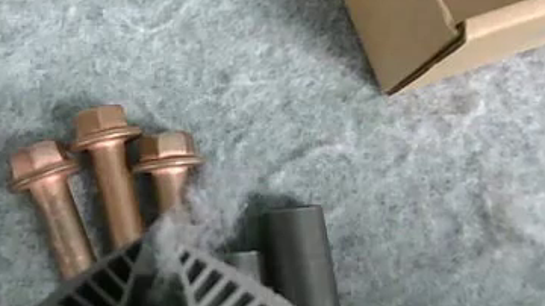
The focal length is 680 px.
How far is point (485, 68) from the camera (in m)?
0.21
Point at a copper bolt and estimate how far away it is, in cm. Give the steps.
Position in the image: (167, 153)
Endpoints: (150, 134), (184, 187)
Size in the image = sqrt((184 - 150)**2 + (187 - 134)**2) = 63 px
True size ~ 1.7 cm
Distance from the camera = focal length * true size / size in the image = 680 * 1.7 / 63 = 18.3 cm
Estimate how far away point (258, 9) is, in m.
0.21
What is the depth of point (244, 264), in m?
0.18
